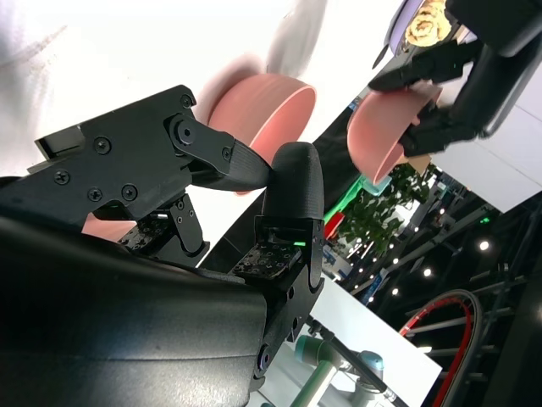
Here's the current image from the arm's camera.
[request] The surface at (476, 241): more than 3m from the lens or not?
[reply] Yes
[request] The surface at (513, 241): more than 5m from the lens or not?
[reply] No
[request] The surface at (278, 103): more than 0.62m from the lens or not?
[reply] No
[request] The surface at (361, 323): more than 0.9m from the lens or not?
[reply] Yes
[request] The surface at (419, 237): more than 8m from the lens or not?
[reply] No
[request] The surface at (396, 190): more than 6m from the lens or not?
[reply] No
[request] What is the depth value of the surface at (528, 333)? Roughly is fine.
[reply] About 2.7m
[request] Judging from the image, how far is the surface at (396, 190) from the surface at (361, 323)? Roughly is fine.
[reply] About 2.1m
